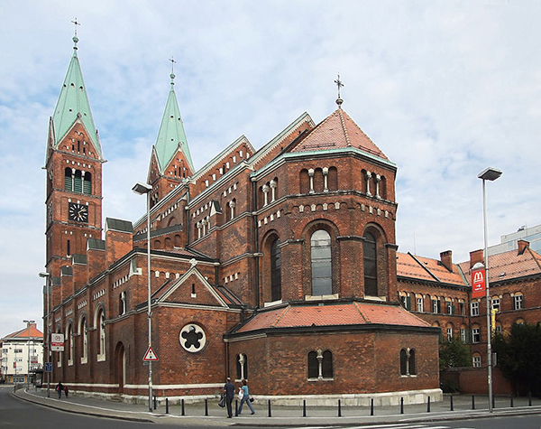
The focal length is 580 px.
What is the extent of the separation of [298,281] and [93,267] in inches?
944

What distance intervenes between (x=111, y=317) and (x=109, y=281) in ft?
9.39

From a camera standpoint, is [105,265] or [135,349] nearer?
[135,349]

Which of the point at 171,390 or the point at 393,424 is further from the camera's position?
the point at 171,390

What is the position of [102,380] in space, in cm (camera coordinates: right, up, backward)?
(-1307, -1290, -4538)

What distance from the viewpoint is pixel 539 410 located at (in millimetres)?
28453

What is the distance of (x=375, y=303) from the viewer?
35.9m

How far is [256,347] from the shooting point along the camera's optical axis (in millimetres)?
34531

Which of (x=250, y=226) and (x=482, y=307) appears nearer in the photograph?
(x=250, y=226)

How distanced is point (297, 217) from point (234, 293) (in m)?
8.40

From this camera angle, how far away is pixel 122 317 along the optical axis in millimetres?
41094

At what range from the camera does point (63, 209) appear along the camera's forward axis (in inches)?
2928

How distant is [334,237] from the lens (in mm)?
36094

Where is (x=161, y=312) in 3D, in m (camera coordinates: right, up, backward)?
(-6.74, -6.04, -36.22)

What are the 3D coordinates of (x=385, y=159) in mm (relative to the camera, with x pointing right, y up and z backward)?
(7677, 3673, -38969)

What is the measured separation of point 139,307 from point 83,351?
1882cm

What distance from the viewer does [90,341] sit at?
49.7 metres

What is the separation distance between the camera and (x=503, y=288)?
6544 cm

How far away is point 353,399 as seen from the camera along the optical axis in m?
31.4

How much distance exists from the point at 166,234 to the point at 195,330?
14.9 m

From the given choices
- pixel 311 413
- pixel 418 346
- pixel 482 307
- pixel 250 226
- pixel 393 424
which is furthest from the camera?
pixel 482 307

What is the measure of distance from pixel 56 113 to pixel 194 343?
52967 mm

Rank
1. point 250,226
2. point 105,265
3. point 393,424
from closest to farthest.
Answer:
point 393,424 < point 250,226 < point 105,265
